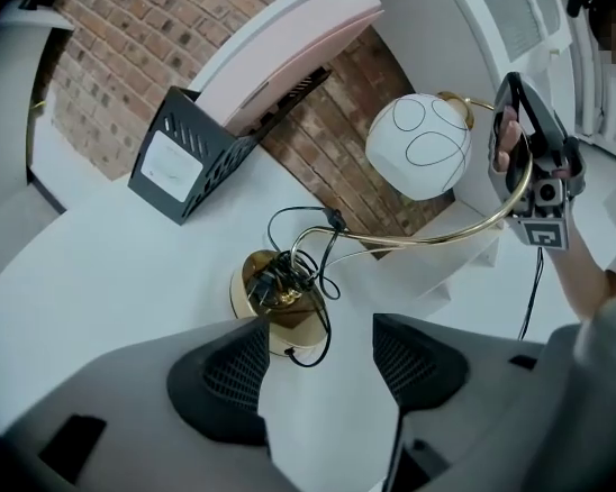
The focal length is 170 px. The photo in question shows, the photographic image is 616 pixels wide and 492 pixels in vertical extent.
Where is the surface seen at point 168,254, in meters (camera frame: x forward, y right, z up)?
(0.169, -0.162, -0.012)

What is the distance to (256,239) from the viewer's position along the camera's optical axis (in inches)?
11.37

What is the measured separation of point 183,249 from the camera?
0.186 metres

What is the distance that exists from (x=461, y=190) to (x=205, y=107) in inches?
30.82

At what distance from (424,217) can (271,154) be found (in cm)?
69.0

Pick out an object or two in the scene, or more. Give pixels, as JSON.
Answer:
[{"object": "white tabletop", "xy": [87, 284]}, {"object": "brick wall", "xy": [130, 25]}, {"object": "black mesh file holder", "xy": [181, 154]}, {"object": "pink folder", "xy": [289, 42]}]

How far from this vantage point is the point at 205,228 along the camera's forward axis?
0.728ft

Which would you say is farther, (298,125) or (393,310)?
(393,310)

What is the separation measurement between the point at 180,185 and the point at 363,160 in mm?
512

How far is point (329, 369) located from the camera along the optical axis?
0.266 metres

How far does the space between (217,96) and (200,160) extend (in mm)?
65

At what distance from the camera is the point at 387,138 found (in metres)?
0.151

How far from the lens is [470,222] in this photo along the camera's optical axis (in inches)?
17.76

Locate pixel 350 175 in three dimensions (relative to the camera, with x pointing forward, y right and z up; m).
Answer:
(0.524, 0.139, 0.235)

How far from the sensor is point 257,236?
29.5 cm

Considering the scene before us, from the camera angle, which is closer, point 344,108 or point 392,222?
point 344,108

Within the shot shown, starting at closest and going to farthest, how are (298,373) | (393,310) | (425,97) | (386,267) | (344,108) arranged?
(425,97) → (298,373) → (344,108) → (393,310) → (386,267)

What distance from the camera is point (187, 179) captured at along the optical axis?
0.507 ft
